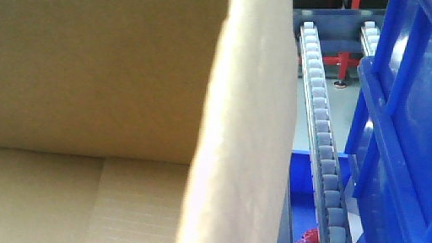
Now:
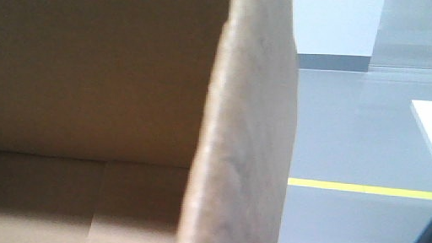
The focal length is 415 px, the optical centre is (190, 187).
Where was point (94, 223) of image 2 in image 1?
[93, 219]
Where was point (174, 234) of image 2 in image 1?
[173, 232]
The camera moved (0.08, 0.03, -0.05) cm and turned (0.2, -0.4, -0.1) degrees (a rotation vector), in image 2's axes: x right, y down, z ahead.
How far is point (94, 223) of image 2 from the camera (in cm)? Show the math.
Same point in image 1: (93, 219)
Lens distortion: small
Corrected for the turn = (93, 219) rotated by (-0.2, 0.4, 0.1) degrees = (96, 220)
Parallax in y = 220 - 223 = -3 px, too small to triangulate
Depth by eye: about 35.6 cm
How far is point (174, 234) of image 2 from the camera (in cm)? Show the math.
Same point in image 1: (173, 232)
Lens distortion: small
Corrected for the turn = (173, 232) rotated by (-0.2, 0.4, 0.1) degrees = (176, 233)
Parallax in x = 176 - 174 = 2 px, too small to triangulate
Depth by eye: about 35.5 cm
